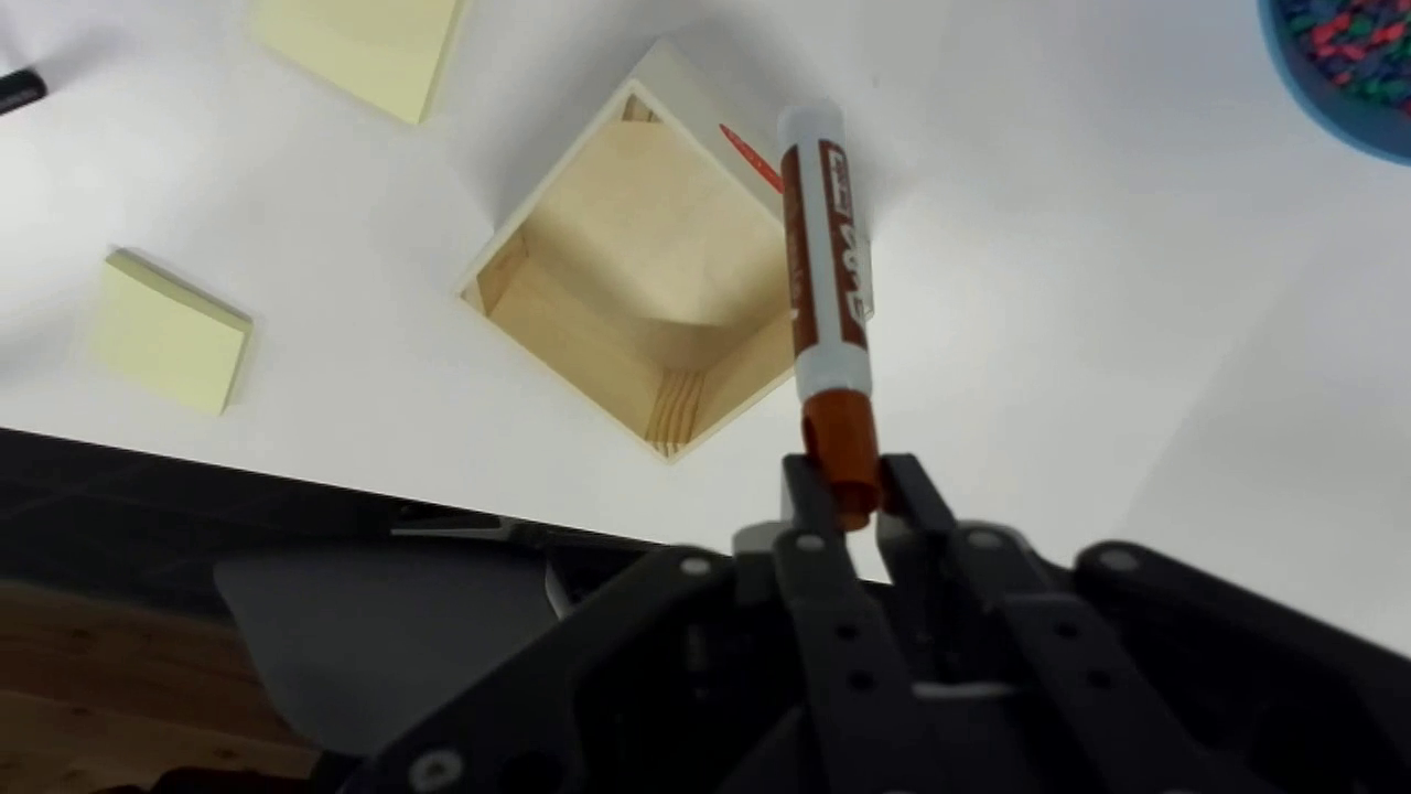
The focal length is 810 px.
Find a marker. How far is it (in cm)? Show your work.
Location: (830, 360)
Edges: (792, 321), (864, 316)
Size in pixels = sqrt((864 - 792)^2 + (321 - 316)^2) = 72 px
Actual size ≈ 1.6 cm
Distance from the camera = focal length * actual size / size in pixels = 810 * 1.6 / 72 = 18.0 cm
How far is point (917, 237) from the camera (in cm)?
37.7
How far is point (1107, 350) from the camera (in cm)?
40.1
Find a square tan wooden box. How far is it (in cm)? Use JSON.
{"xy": [629, 274], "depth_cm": 40.5}
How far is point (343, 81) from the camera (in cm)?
35.4
